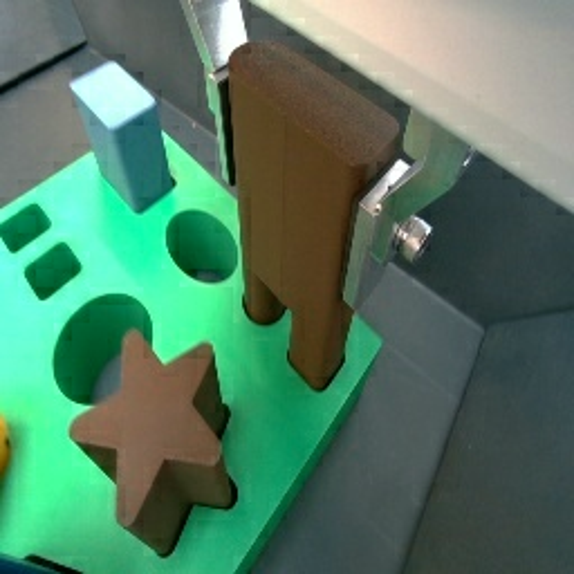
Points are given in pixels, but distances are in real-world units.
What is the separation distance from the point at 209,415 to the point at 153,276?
0.091 m

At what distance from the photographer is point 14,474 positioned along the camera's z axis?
0.527 feet

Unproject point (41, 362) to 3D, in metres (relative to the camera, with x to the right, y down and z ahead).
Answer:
(-0.128, 0.030, 0.186)

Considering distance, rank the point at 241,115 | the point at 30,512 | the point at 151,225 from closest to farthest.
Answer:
the point at 241,115
the point at 30,512
the point at 151,225

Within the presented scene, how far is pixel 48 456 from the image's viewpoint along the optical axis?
0.165 meters

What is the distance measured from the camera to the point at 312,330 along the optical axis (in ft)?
0.521

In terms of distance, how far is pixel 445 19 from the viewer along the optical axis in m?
0.064

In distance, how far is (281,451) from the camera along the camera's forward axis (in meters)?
0.172

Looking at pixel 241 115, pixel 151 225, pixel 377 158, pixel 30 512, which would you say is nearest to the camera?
pixel 377 158

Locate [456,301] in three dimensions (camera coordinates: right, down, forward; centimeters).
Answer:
(13.8, 0.9, 27.3)

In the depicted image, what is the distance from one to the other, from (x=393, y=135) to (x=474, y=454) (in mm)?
164

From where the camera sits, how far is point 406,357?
0.255 meters

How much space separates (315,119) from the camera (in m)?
0.105

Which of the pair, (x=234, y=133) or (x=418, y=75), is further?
(x=234, y=133)

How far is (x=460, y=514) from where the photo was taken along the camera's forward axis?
7.17 inches

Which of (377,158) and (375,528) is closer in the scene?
(377,158)

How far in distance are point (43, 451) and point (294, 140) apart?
16.1 cm

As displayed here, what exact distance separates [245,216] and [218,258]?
0.388 feet

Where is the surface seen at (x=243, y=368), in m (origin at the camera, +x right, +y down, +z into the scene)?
(-0.020, 0.033, 0.191)

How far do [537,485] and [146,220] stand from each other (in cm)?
24.4

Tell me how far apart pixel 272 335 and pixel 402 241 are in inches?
4.15

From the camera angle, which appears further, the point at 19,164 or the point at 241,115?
the point at 19,164

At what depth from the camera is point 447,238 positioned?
0.261 metres
